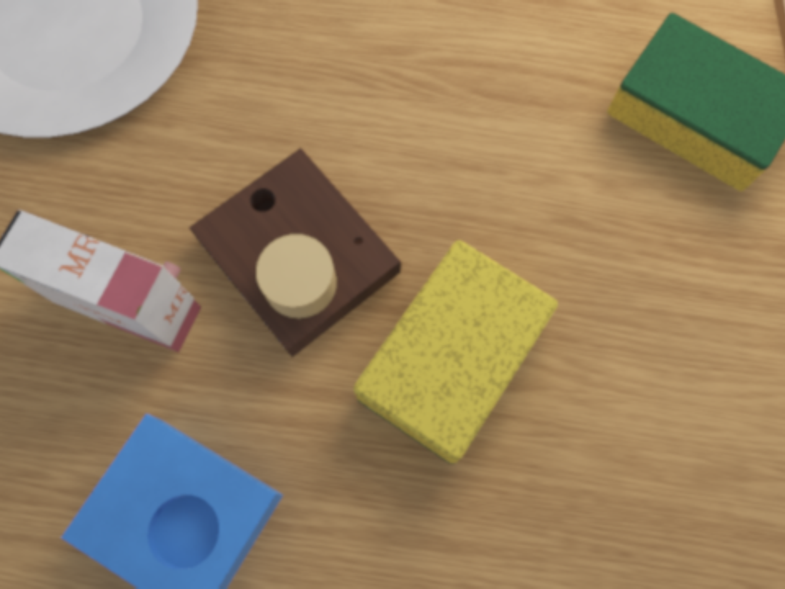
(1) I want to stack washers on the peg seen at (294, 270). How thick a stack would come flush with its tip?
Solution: 2.4 cm
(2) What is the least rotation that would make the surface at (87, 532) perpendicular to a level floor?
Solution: 90 deg
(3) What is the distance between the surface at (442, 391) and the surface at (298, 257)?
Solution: 10.9 cm
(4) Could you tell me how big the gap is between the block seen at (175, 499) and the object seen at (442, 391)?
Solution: 6.7 cm
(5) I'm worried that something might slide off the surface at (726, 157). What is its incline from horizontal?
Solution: 89 deg
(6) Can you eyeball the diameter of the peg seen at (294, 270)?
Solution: 4.2 cm
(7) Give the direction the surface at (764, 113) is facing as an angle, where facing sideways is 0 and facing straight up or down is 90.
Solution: 90 deg
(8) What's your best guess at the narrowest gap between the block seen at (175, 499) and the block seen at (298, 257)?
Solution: 6.9 cm
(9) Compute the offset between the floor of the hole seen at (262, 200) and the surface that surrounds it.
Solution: 1.9 cm
